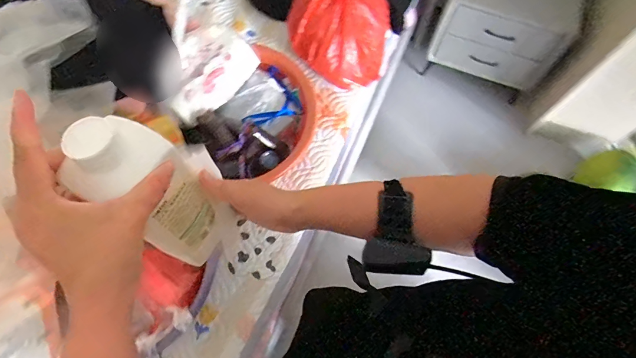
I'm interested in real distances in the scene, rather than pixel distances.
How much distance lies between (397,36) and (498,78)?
2.621ft

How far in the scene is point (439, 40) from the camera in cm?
176.7

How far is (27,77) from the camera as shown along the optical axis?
24.93 inches

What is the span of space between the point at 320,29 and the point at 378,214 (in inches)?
32.35

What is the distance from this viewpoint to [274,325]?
107.7 centimetres

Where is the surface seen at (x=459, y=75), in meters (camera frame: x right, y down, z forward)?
(0.692, -0.509, 1.850)

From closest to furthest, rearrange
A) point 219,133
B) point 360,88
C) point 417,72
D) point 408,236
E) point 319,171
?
point 408,236
point 219,133
point 319,171
point 360,88
point 417,72

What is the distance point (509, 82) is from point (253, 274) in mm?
1675

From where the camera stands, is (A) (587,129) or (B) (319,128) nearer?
(B) (319,128)

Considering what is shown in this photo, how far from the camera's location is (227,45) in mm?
933

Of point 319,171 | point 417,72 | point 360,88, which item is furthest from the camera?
point 417,72

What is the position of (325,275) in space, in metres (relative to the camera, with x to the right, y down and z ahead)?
(0.024, 0.325, 1.292)

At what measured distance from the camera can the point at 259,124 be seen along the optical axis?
0.977 metres

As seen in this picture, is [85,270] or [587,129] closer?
[85,270]

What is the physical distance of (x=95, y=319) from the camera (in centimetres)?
28.3

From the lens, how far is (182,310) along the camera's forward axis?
75.4 cm

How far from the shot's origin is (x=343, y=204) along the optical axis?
421 millimetres

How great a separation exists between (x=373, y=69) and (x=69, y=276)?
3.562ft

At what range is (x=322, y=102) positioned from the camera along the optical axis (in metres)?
1.143

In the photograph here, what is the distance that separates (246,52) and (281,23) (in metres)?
0.370

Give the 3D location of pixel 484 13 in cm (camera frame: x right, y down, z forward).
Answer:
(68.4, -68.0, 154.8)

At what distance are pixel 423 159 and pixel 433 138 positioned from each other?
12.8 cm

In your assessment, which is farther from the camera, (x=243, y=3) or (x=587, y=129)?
(x=587, y=129)
